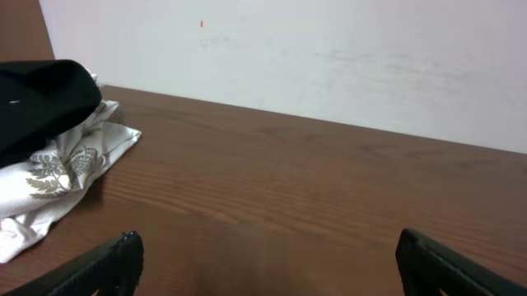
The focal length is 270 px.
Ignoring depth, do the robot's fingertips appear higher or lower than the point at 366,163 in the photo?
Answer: lower
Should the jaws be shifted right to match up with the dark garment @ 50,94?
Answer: no
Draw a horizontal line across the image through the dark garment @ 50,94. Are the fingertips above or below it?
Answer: below
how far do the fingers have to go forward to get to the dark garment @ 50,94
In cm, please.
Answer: 20.7 centimeters
